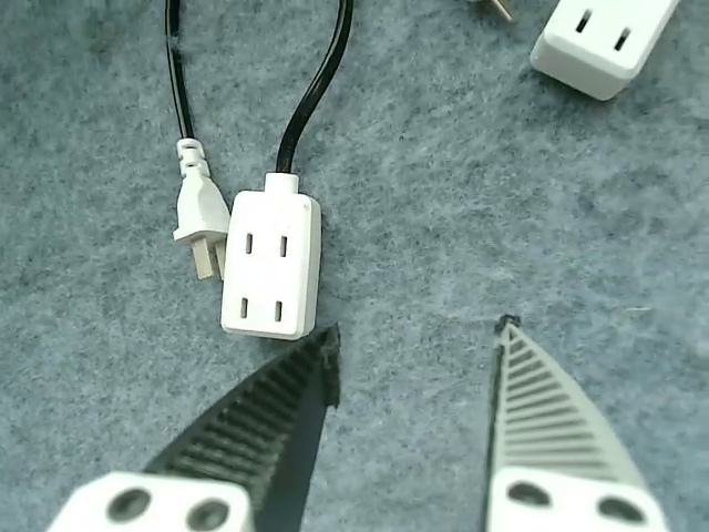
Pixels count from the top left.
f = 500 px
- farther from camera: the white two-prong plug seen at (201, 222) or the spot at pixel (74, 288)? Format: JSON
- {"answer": "spot at pixel (74, 288)"}
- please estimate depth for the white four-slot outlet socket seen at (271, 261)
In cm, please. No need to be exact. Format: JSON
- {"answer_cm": 17}
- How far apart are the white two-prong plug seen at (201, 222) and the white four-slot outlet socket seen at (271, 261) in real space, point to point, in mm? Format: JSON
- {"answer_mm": 28}
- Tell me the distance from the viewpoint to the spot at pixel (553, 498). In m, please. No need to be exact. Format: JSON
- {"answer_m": 0.07}
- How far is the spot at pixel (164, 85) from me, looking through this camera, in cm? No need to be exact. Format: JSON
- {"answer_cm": 19}
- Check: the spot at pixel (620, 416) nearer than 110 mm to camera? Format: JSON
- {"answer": false}
